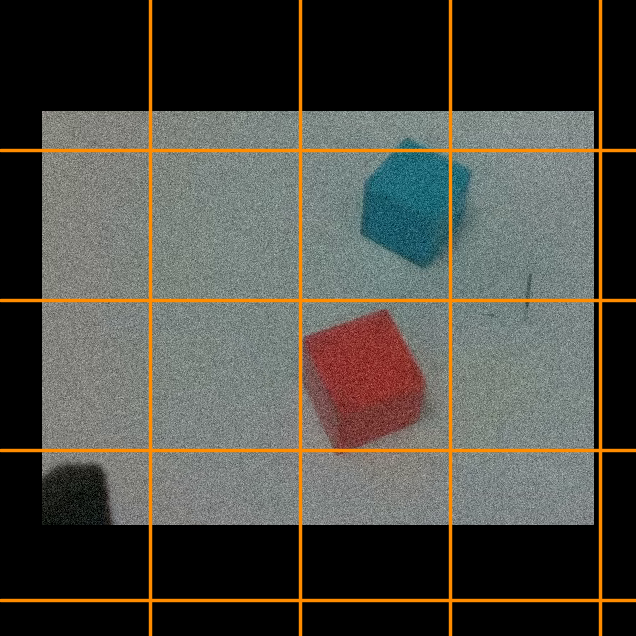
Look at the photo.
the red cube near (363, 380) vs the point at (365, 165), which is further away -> point at (365, 165)
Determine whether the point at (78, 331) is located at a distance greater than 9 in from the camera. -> yes
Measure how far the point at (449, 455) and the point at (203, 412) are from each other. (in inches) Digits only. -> 4.3
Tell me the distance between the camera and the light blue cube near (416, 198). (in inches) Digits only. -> 16.1
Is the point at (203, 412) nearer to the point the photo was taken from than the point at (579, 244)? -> yes
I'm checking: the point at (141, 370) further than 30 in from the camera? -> no
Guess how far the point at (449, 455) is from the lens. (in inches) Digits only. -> 14.8
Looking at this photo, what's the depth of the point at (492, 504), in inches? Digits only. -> 14.3
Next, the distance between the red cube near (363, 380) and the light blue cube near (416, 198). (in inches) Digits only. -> 4.0
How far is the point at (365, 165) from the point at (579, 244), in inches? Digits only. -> 4.8
